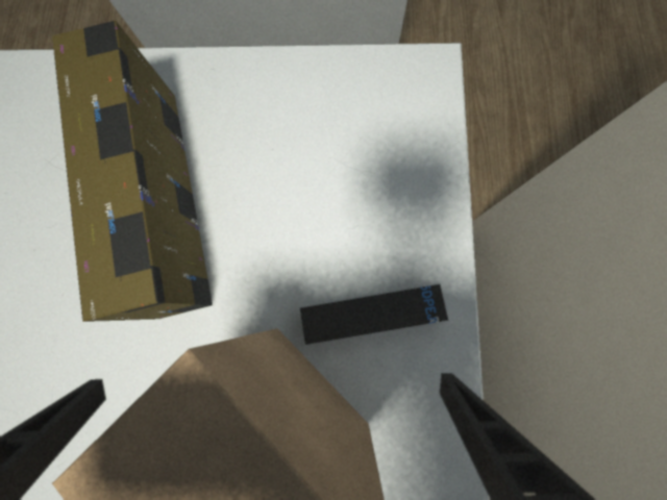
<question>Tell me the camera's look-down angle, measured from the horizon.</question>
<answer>Around 79 degrees.</answer>
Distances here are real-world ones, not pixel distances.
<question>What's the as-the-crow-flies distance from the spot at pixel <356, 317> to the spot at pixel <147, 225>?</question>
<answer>Around 0.16 metres.</answer>
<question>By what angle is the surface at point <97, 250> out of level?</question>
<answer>Around 0 degrees.</answer>
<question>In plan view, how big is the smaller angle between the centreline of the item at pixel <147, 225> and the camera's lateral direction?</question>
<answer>Around 76 degrees.</answer>
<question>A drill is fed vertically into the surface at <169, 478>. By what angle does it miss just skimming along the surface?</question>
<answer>Around 90 degrees.</answer>
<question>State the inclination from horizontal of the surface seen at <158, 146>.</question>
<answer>Around 90 degrees.</answer>
